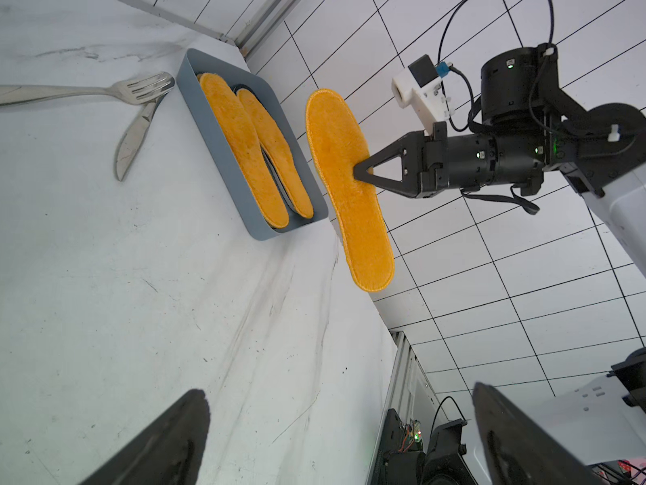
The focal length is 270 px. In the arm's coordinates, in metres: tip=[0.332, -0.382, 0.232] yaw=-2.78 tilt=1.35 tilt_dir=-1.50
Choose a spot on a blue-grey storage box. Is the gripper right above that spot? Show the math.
Blue-grey storage box: pixel (218, 147)
Spot straight below the gripper: (96, 453)
Offset right in the image ~ -0.027 m (as if seen from straight overhead; perspective puts the point's pixel right of the landing spot)
Offset up in the image ~ 0.318 m
Image right, in the arm's axes = (cos(yaw), sin(yaw)) = (cos(-2.78), sin(-2.78)) = (-0.935, -0.354)
Image up, in the arm's axes = (-sin(yaw), cos(yaw)) = (0.354, -0.935)
Move = offset right * image right + offset up * image up = -0.027 * (-0.935, -0.354) + 0.318 * (0.354, -0.935) = (0.138, -0.288) m
New position = tip + move = (0.332, -0.382) + (0.138, -0.288) = (0.470, -0.670) m
Distance to move = sqrt(0.138**2 + (-0.288)**2) = 0.319 m
Lined up (within 0.02 m)? 0.319 >= 0.02, so no
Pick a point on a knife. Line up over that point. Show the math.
Knife: pixel (134, 138)
Spot straight below the gripper: (96, 453)
Offset right in the image ~ -0.100 m (as if seen from straight overhead; perspective puts the point's pixel right of the landing spot)
Offset up in the image ~ 0.254 m
Image right, in the arm's axes = (cos(yaw), sin(yaw)) = (cos(-2.78), sin(-2.78)) = (-0.935, -0.354)
Image up, in the arm's axes = (-sin(yaw), cos(yaw)) = (0.354, -0.935)
Move = offset right * image right + offset up * image up = -0.100 * (-0.935, -0.354) + 0.254 * (0.354, -0.935) = (0.183, -0.202) m
New position = tip + move = (0.332, -0.382) + (0.183, -0.202) = (0.515, -0.584) m
Distance to move = sqrt(0.183**2 + (-0.202)**2) = 0.273 m
Lined up before moving (within 0.02 m)? 0.273 >= 0.02, so no
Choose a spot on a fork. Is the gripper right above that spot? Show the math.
Fork: pixel (58, 91)
Spot straight below the gripper: (96, 453)
Offset right in the image ~ -0.162 m
Offset up in the image ~ 0.241 m
Image right, in the arm's axes = (cos(yaw), sin(yaw)) = (cos(-2.78), sin(-2.78)) = (-0.935, -0.354)
Image up, in the arm's axes = (-sin(yaw), cos(yaw)) = (0.354, -0.935)
Move = offset right * image right + offset up * image up = -0.162 * (-0.935, -0.354) + 0.241 * (0.354, -0.935) = (0.237, -0.168) m
New position = tip + move = (0.332, -0.382) + (0.237, -0.168) = (0.569, -0.550) m
Distance to move = sqrt(0.237**2 + (-0.168)**2) = 0.291 m
Lined up (within 0.02 m)? 0.291 >= 0.02, so no
